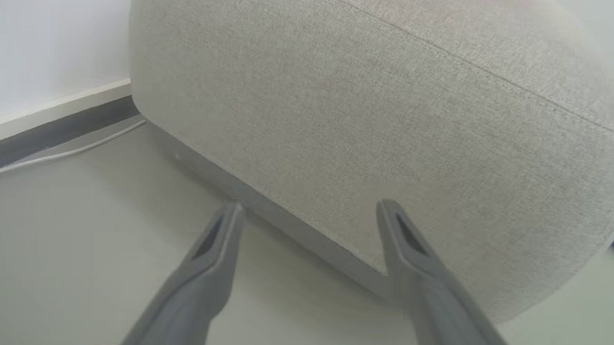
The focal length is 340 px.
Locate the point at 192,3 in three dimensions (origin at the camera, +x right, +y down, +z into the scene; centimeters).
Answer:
(-11.1, -16.5, 32.6)

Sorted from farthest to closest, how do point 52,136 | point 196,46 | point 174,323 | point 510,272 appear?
point 52,136, point 196,46, point 510,272, point 174,323

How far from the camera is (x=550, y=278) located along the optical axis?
274 mm

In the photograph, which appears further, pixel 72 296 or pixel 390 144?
pixel 72 296

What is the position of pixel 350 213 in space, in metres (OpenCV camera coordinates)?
(0.042, 0.040, 0.332)

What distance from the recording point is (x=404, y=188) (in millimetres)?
289

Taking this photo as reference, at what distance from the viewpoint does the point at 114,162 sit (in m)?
0.51

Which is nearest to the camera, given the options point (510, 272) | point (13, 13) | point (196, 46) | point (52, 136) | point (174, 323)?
point (174, 323)

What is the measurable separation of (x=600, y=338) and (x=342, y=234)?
487 mm

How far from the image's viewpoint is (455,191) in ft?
0.87

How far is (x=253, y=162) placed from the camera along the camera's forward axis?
0.37 meters

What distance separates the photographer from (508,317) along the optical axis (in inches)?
12.36

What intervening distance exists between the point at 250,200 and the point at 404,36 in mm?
264

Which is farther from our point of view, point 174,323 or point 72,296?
point 72,296

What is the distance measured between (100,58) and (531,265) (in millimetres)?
607

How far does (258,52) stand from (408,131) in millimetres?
151

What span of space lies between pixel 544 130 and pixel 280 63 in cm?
21.2

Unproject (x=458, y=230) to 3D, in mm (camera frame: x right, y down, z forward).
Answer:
(125, 48, 280)

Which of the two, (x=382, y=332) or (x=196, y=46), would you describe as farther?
(x=382, y=332)

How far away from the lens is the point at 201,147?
40.6cm

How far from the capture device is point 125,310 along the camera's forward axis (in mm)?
366

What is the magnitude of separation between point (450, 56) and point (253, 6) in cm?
17.3

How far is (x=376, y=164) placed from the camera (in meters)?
0.29
